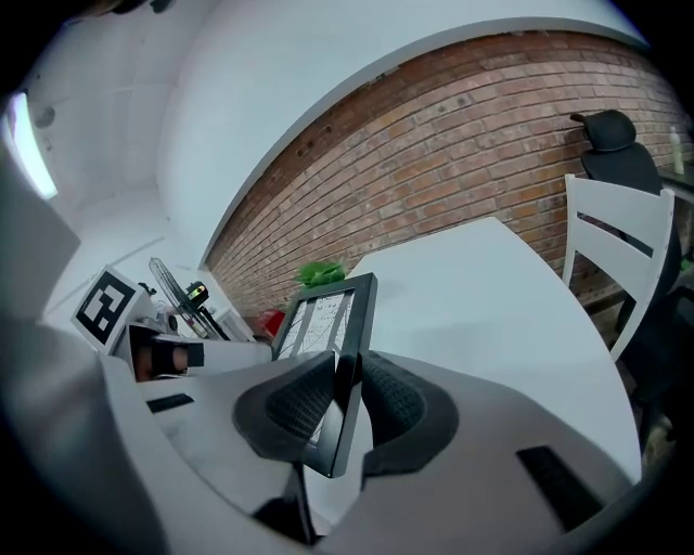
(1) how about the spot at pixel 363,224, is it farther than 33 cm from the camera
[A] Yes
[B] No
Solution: [A] Yes
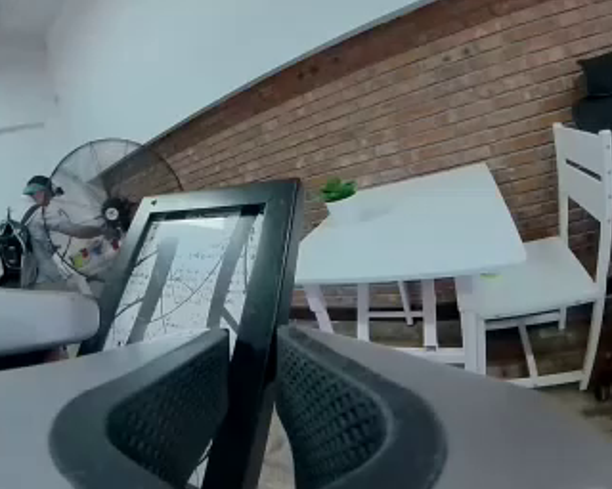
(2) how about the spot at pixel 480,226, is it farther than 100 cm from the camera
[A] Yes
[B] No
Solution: [B] No
